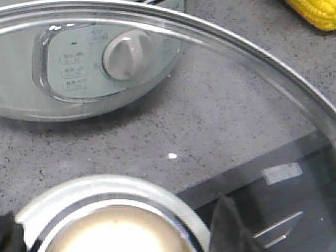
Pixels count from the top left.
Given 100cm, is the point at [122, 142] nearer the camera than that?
Yes
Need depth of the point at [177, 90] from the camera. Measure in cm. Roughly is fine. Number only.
44
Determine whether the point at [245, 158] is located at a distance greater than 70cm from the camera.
No
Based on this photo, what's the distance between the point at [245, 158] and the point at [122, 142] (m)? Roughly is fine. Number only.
0.10
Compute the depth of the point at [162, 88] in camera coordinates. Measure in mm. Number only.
444
